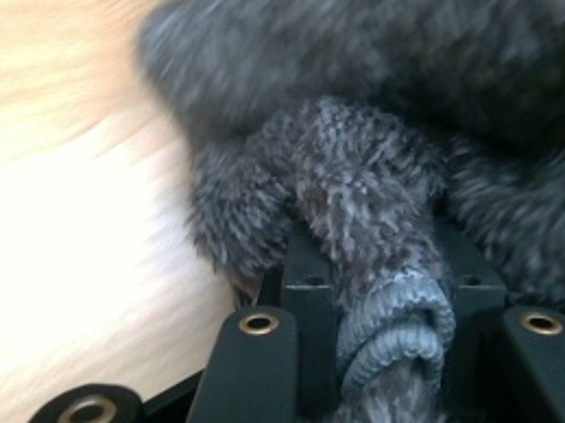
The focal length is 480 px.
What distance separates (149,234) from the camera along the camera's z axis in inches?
5.75

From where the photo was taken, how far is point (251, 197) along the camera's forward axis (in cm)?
11.3

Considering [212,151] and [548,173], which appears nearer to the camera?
[548,173]

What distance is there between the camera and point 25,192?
148mm

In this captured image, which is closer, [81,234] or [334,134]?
[334,134]

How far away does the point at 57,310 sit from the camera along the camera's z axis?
5.32 inches

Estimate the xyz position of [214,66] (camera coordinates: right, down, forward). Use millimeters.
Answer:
(-17, -38, 126)

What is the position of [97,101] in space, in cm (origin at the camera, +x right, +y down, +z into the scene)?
(-6.0, -3.6, 16.3)

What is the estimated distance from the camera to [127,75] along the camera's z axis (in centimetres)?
16.8

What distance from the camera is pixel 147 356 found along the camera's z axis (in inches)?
5.20

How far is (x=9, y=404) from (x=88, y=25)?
12.5 cm

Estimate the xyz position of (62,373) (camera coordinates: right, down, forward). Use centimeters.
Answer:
(-5.8, 4.3, 12.9)

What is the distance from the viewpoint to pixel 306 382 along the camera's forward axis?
80 mm

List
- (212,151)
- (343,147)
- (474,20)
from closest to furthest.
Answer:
(474,20) → (343,147) → (212,151)

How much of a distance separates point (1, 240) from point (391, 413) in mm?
122

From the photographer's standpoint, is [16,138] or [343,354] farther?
[16,138]

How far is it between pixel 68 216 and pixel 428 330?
113 mm

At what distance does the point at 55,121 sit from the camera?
0.16 metres

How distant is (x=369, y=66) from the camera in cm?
9.6

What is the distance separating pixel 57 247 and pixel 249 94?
72 mm

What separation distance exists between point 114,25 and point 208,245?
4.11 inches

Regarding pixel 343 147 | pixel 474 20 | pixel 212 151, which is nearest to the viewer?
pixel 474 20

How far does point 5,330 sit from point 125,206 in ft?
0.15
